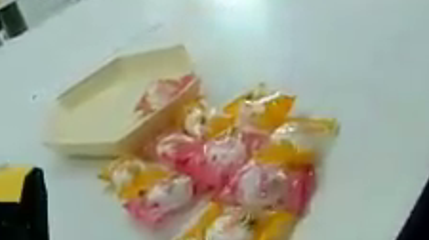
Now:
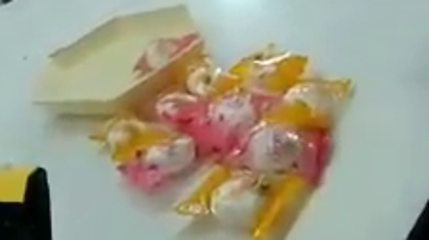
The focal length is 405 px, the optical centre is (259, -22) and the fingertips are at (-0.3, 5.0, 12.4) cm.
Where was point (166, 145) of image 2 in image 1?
[166, 184]
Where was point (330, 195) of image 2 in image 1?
[314, 225]
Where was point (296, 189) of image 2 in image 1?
[282, 223]
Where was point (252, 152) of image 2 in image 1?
[242, 190]
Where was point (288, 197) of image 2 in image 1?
[275, 230]
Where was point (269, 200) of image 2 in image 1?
[257, 234]
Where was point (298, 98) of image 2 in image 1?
[284, 138]
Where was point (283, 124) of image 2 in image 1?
[270, 163]
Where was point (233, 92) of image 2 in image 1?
[226, 133]
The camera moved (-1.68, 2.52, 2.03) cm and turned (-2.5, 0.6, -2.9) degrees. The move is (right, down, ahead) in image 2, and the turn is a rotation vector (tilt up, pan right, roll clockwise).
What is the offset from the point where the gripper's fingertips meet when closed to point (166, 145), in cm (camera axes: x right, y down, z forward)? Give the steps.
Same point in image 1: (166, 184)
Lens distortion: too large to triangulate
Depth by eye ≈ 26.5 cm
Right of the camera ≈ -6.6 cm
Down from the camera ≈ 11.9 cm
From the fingertips = (right, down, depth) - fingertips = (-6.6, 11.9, 26.5) - (-0.3, 5.0, 12.4) = (-6.3, 6.9, 14.1) cm
If I closed now, would that point be between the fingertips? no
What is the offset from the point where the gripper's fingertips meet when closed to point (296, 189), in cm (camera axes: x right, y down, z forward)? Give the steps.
Same point in image 1: (282, 223)
Lens distortion: too large to triangulate
Depth by eye ≈ 21.4 cm
Right of the camera ≈ 2.2 cm
Down from the camera ≈ 12.4 cm
From the fingertips = (right, down, depth) - fingertips = (2.2, 12.4, 21.4) - (-0.3, 5.0, 12.4) = (2.5, 7.4, 9.0) cm
If I closed now, would that point be between the fingertips? no
